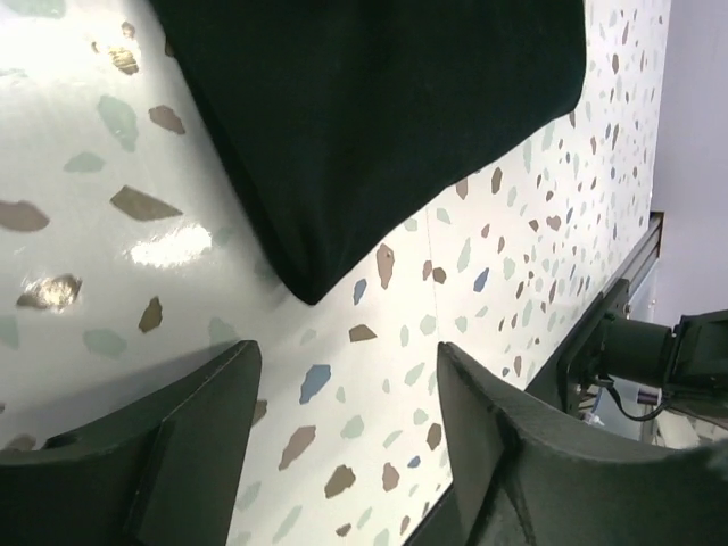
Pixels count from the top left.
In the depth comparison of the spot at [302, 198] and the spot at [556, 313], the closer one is the spot at [302, 198].
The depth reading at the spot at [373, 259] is 7.6 inches.
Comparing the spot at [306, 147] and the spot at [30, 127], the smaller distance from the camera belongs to the spot at [30, 127].
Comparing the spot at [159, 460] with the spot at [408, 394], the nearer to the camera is the spot at [159, 460].
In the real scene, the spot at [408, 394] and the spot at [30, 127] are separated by 7.5 inches, point to point.
